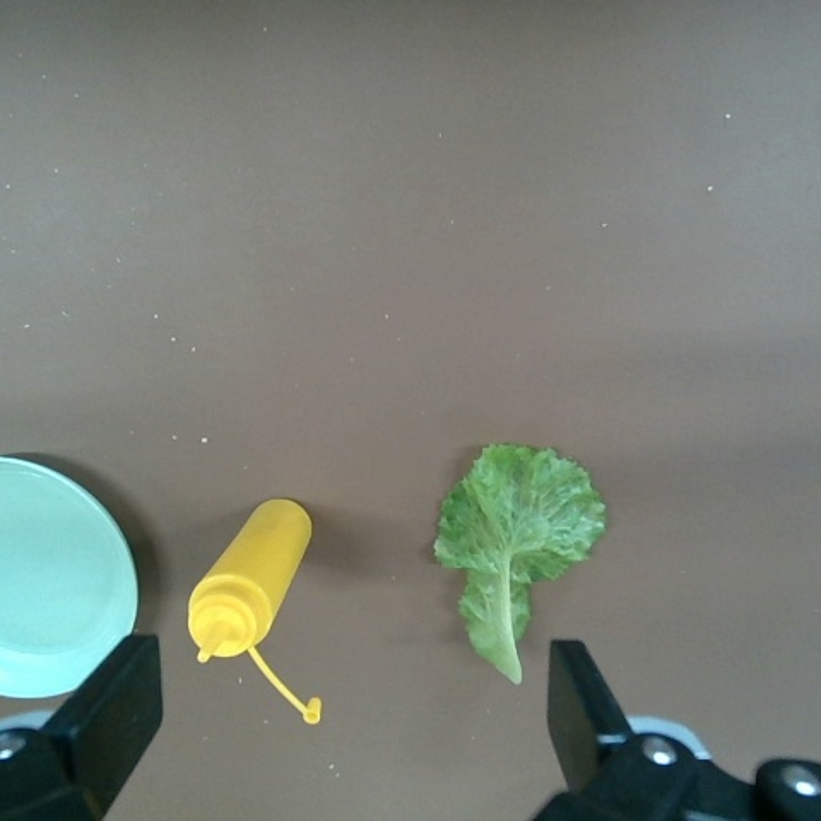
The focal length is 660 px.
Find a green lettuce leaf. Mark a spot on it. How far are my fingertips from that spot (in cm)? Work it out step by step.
Where the fingertips would meet: at (360, 654), depth ≈ 16.4 cm
Green lettuce leaf: at (520, 532), depth ≈ 47.4 cm
Forward = object depth - fingertip depth = 47.4 - 16.4 = 31.0 cm
Right of the fingertips ≈ 9.4 cm
Down from the fingertips ≈ 2.6 cm
Total distance = √(forward² + right² + down²) = √(31.0² + 9.4² + 2.6²) = 32.5 cm
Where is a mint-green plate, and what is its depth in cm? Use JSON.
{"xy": [7, 573], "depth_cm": 51.8}
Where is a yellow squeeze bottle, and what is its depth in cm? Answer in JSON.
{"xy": [257, 573], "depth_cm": 37.3}
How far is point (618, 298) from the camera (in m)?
0.454
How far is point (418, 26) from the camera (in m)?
0.421
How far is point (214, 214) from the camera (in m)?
0.453
